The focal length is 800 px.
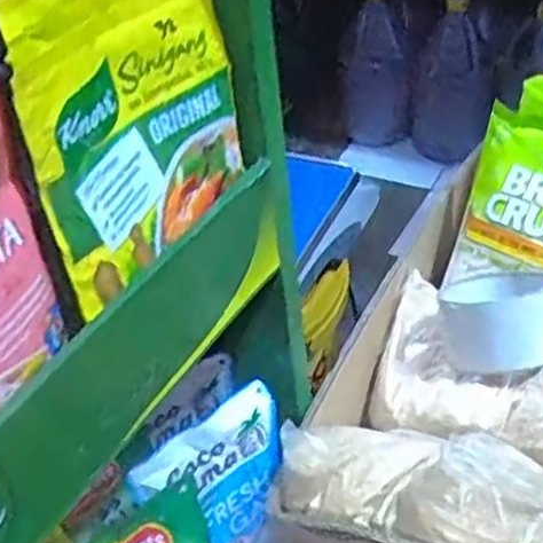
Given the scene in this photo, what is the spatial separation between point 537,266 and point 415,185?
0.93m

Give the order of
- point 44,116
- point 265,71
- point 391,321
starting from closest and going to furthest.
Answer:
point 44,116, point 265,71, point 391,321

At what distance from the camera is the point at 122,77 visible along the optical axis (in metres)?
0.31

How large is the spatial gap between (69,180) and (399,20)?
4.108 ft

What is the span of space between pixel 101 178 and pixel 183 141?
0.153 feet

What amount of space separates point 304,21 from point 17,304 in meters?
1.40

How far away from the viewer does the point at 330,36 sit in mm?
1585

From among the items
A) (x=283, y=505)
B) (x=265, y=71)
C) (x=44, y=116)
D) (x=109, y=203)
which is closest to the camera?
(x=44, y=116)

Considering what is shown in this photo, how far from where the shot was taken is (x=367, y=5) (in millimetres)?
1448

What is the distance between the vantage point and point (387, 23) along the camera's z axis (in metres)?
1.45

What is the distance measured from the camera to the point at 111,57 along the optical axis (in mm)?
301

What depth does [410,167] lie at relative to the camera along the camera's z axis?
5.025 ft

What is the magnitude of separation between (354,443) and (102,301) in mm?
209

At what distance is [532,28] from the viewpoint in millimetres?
1282

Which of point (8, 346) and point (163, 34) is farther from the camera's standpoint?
point (163, 34)

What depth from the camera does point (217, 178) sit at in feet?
1.18

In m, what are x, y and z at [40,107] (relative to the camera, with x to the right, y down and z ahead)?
(-0.076, -0.054, 0.272)

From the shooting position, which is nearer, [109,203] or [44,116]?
[44,116]

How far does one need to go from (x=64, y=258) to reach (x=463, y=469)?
9.17 inches

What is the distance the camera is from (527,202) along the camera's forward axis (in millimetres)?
571

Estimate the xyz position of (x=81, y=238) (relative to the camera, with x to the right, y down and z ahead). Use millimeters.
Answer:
(-69, -12, 299)

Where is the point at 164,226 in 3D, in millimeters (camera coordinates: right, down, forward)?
(-43, -18, 332)

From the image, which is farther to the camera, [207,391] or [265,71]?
[207,391]
